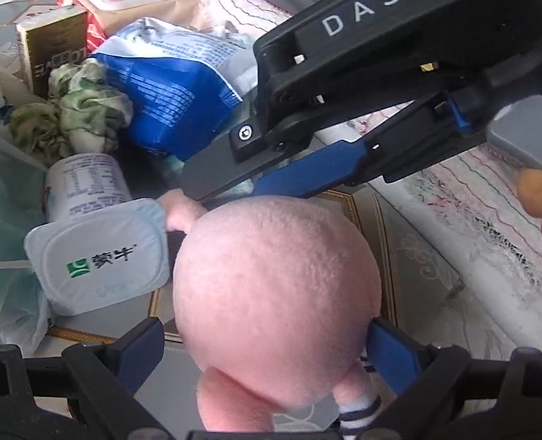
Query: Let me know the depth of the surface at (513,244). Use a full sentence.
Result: The surface at (513,244) has a depth from the camera of 22.4 cm.
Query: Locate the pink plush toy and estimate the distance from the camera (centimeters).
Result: (278,283), 11.6 cm
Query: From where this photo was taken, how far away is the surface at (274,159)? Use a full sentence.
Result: Relative to the camera, the surface at (274,159) sits at a depth of 13.2 cm.
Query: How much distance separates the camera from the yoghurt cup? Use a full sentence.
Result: Along the camera's viewing axis, the yoghurt cup is 16.0 cm out.
